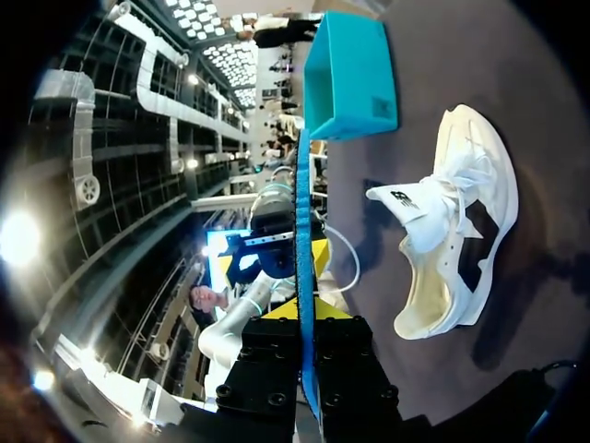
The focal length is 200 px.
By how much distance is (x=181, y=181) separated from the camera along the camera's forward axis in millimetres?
5800

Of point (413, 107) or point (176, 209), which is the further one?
point (176, 209)

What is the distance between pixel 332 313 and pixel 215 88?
30.479 feet

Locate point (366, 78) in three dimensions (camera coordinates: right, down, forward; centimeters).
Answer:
(11.5, -29.0, 28.7)

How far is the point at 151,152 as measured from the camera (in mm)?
4041

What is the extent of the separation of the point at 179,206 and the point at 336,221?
6.84 meters

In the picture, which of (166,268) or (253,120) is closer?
(166,268)

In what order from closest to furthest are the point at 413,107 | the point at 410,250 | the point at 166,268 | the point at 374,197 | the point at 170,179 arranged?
the point at 374,197 → the point at 410,250 → the point at 413,107 → the point at 166,268 → the point at 170,179

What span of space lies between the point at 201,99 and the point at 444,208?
28.934 ft

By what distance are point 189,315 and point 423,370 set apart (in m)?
7.12

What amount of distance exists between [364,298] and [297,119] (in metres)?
2.40

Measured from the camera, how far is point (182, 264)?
5.55 m

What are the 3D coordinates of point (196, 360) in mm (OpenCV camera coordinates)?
(-3787, 4545, 4634)

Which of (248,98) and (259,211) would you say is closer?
(259,211)

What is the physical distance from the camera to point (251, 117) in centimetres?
718.6

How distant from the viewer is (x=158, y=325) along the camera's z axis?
3756mm

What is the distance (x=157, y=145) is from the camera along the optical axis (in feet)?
13.63

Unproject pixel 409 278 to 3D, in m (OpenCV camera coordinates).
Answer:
(0.208, 0.105, 0.349)

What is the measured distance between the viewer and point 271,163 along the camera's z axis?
10.815ft

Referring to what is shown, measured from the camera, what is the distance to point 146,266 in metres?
3.85

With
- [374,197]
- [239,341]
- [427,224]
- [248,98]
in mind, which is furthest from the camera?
[248,98]

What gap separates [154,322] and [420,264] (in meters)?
6.20

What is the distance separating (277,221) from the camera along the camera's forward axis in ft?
0.89
